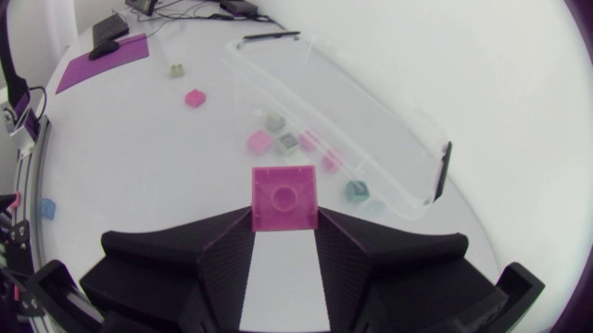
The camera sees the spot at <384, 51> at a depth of 509 millimetres.
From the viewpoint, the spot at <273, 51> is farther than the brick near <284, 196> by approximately 193 millimetres.
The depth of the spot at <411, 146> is 284 millimetres.
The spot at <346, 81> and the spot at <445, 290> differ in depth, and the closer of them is the spot at <445, 290>.
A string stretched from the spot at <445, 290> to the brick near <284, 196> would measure 76 millimetres.
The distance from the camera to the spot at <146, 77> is 417 millimetres.
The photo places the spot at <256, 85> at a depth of 201 millimetres.
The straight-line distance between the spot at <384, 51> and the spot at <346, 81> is 322 millimetres.
